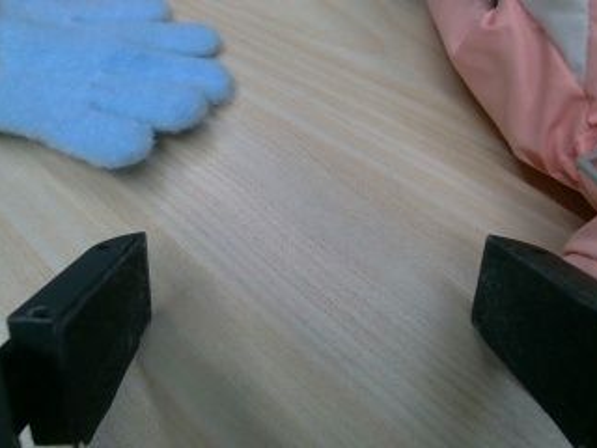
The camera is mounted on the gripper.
Please report the distance between the lens and the pink glove at [568, 84]. Round it. Tell me briefly.
10 cm or so.

Give me the direct distance from point [461, 98] to the pink glove at [568, 84]. Round it. Tell me briefly.
I get 4 cm.

Camera-to-point [217, 316] range? Round it. Tell me briefly.
10 cm or so.

How far back from the lens is point [461, 98]? Round it. Tell me briefly.
Roughly 14 cm.

